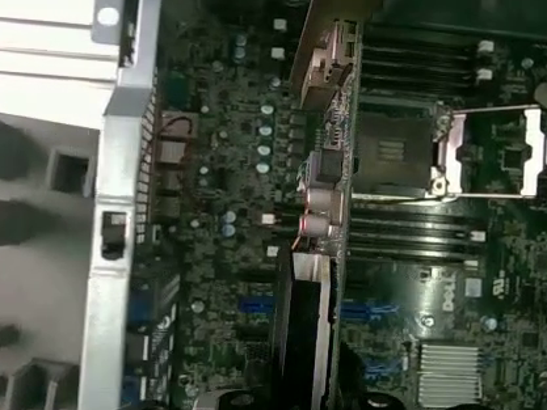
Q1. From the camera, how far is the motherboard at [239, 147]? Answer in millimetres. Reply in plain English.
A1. About 365 millimetres from the camera.

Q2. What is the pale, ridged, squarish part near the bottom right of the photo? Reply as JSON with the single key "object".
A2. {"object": "heat sink"}

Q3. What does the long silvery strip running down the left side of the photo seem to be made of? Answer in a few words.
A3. Bare metal, probably steel

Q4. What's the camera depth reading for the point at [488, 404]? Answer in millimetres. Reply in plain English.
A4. That's 371 millimetres.

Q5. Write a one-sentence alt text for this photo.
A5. A view from above into an open Dell computer, with a card standing upright over the main board.

